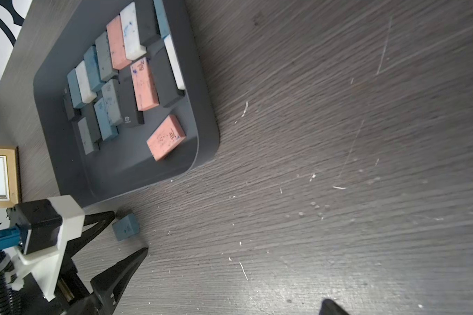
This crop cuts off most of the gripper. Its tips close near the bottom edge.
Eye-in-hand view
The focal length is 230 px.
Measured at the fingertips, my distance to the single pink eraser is 17cm.
